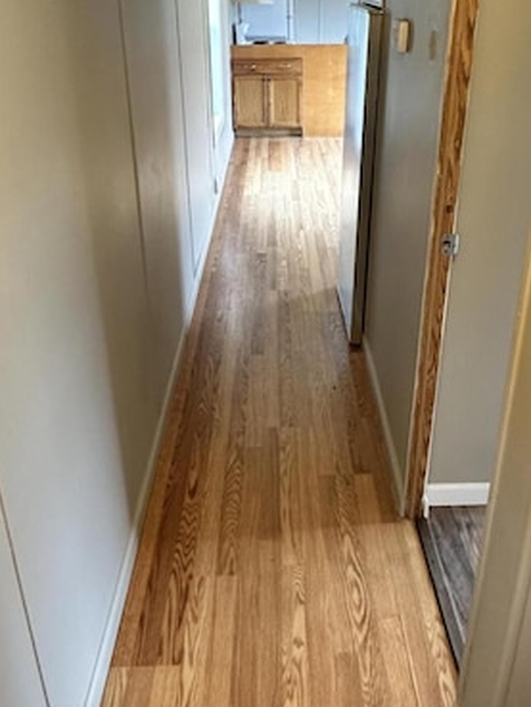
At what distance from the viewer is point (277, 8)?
7.16m

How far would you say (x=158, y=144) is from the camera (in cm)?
239

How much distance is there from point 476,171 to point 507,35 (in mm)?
360

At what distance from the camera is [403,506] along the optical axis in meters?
2.26

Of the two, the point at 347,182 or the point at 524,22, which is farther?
the point at 347,182

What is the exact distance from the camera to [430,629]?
6.30 feet

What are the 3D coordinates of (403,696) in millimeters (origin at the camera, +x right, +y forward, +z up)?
(358, 1764, -834)

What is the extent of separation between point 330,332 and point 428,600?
1509mm

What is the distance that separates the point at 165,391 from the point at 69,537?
45.8 inches

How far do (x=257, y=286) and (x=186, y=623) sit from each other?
81.4 inches

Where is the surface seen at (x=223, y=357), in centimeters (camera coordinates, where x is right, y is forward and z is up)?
(-19, 310, 2)

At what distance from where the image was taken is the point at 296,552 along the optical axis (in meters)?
2.16

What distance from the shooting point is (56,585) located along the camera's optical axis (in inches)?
57.0

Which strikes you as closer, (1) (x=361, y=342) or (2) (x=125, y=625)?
(2) (x=125, y=625)

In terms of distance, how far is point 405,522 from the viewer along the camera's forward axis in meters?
2.25

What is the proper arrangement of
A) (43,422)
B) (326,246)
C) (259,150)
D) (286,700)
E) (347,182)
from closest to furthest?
1. (43,422)
2. (286,700)
3. (347,182)
4. (326,246)
5. (259,150)

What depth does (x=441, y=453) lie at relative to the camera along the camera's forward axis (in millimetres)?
2187

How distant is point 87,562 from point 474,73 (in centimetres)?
155

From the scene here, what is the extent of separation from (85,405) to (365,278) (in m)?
1.67

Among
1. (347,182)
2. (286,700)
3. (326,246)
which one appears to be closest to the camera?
(286,700)

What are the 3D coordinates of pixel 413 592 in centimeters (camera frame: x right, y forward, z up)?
(45, 203, -68)

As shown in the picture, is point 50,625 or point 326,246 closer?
point 50,625

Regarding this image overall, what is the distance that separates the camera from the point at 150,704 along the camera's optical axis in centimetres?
179
